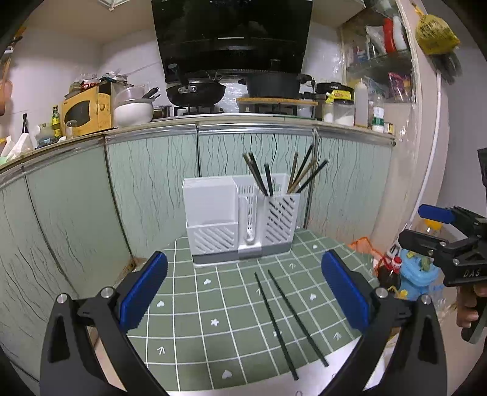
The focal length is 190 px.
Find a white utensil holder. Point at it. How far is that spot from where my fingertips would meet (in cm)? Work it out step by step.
Where the fingertips would meet: at (243, 250), depth: about 13.1 cm
White utensil holder: at (232, 221), depth: about 37.8 cm
Ahead = object depth - fingertip depth = 37.8 - 13.1 = 24.7 cm
Right of the fingertips: about -2.2 cm
Down from the fingertips: about 0.6 cm
Total distance = sqrt(ahead^2 + right^2 + down^2) = sqrt(24.7^2 + (-2.2)^2 + 0.6^2) = 24.8 cm
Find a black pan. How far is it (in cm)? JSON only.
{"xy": [203, 91], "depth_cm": 76.7}
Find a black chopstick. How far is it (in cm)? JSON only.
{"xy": [273, 319], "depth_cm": 27.7}
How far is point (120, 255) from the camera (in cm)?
78.9
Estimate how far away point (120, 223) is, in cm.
80.7
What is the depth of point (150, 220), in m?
0.803
